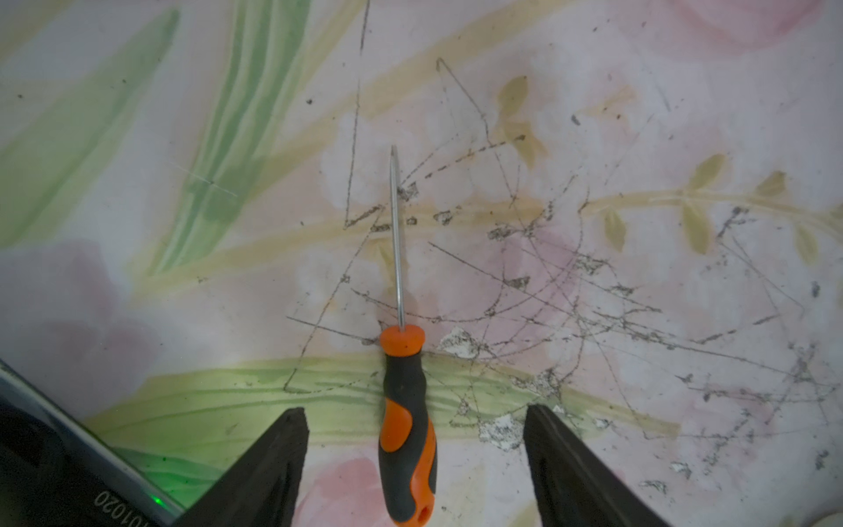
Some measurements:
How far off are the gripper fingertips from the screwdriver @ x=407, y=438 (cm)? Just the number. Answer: 3.3
